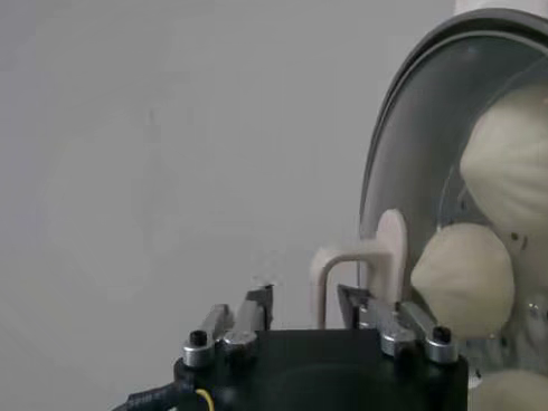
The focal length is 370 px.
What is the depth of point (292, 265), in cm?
52.4
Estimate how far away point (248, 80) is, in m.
0.483
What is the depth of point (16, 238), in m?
0.498
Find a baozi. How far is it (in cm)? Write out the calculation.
Location: (461, 277)
Edges: (430, 307), (506, 254)
Size in pixels = sqrt((506 - 430)**2 + (307 - 254)**2) = 93 px
Actual size ~ 6.2 cm
Depth = focal length * actual size / size in pixels = 370 * 6.2 / 93 = 24.7 cm
